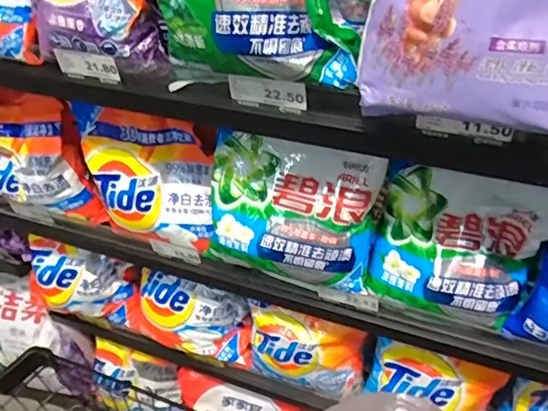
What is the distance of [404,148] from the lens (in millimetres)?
510

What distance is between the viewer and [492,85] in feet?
1.300

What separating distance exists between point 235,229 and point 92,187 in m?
0.318

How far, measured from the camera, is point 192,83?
1.914ft

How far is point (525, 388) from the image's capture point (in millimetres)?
792

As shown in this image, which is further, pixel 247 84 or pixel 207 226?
pixel 207 226

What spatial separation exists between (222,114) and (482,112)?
0.295 meters

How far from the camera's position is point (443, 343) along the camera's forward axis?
2.290 feet

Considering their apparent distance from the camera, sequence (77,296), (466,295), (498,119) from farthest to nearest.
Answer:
1. (77,296)
2. (466,295)
3. (498,119)

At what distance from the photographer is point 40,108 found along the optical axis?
33.39 inches

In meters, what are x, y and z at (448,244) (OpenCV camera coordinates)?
(0.230, 0.051, 0.653)

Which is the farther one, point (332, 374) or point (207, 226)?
point (332, 374)

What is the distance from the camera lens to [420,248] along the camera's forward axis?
25.67 inches

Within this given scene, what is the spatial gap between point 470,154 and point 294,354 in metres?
0.528

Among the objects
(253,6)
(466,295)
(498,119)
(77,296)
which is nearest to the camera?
(498,119)

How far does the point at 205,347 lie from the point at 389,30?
0.771 m

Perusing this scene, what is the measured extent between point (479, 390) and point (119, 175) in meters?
0.662

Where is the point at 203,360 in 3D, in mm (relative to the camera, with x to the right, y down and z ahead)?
(-143, 317, 1036)

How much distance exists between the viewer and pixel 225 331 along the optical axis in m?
1.010

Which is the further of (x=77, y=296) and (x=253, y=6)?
(x=77, y=296)

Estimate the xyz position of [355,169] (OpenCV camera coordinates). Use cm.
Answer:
(10.4, -4.5, 63.5)

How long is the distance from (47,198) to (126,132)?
21.0 cm

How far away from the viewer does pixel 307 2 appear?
1.592 ft
